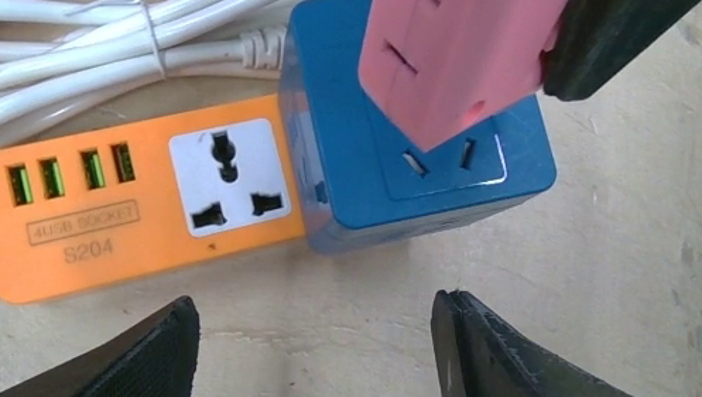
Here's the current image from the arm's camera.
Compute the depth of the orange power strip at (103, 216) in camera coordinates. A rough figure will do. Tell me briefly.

Roughly 191mm from the viewpoint.

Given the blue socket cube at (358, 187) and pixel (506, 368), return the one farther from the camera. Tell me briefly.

Farther: the blue socket cube at (358, 187)

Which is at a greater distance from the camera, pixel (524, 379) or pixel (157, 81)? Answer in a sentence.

Pixel (157, 81) lies farther out.

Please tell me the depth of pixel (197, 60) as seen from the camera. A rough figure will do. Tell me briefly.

Close to 211mm.

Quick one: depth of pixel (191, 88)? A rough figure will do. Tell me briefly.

231mm.

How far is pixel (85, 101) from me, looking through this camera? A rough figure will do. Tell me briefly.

Around 202mm.

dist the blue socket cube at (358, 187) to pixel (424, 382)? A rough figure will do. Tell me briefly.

Straight line: 116mm.

